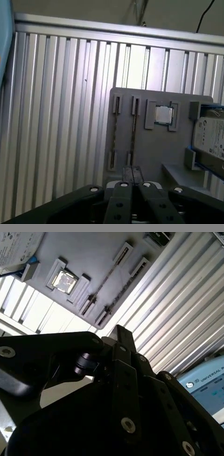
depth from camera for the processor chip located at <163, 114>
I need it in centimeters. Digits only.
35.4

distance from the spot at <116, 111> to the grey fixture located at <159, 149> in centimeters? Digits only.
11.7

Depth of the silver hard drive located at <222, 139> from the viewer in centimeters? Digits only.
26.5

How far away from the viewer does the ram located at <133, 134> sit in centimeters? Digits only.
36.0

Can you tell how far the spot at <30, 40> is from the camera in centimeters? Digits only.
36.5

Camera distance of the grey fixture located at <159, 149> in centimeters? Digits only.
36.4

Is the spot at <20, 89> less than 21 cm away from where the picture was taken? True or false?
false

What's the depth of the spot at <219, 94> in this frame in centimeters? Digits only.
36.6

